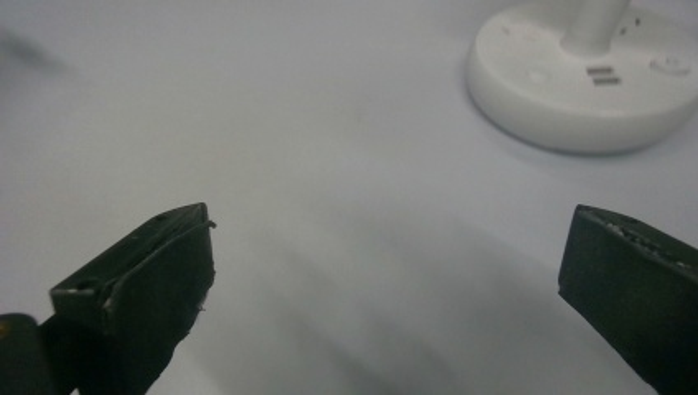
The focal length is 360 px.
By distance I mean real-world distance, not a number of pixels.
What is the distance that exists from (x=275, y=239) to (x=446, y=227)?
81 mm

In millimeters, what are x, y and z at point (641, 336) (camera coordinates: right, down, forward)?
(56, 27, 68)

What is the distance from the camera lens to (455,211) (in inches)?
6.77

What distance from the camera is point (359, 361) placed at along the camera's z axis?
0.443 ft

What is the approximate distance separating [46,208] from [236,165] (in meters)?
0.107

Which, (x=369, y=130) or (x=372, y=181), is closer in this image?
(x=372, y=181)

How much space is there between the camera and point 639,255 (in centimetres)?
6.8

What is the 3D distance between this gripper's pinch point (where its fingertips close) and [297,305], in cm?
6.3

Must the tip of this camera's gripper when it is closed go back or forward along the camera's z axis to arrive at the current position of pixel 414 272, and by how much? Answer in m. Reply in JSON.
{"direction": "forward", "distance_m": 0.042}

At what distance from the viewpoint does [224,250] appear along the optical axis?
0.558 ft

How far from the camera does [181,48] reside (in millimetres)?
291

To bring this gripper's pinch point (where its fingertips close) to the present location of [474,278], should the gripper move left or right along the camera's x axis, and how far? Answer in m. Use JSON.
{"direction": "right", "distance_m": 0.045}

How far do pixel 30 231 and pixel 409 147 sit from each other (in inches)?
8.19

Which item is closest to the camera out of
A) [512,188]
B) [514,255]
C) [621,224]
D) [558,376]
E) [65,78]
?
[621,224]

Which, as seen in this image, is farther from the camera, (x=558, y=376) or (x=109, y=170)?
(x=109, y=170)

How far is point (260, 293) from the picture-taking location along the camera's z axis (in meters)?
0.155

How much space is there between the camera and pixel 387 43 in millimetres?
267

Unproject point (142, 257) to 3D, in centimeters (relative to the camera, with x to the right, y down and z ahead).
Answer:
(-3.7, 1.1, 6.4)

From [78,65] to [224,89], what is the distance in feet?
0.466

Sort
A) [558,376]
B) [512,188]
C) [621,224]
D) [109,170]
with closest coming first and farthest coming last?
1. [621,224]
2. [558,376]
3. [512,188]
4. [109,170]

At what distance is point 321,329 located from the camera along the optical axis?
0.144 metres

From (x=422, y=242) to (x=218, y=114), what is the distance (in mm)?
158

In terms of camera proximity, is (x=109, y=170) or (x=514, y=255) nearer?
(x=514, y=255)

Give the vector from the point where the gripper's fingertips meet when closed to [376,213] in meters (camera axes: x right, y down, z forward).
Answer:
(0.005, 0.001, 0.063)

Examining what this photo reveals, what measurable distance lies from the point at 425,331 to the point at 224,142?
15.6 centimetres

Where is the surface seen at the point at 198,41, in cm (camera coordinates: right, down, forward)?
(-12.4, -12.8, 29.5)

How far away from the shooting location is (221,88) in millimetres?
252
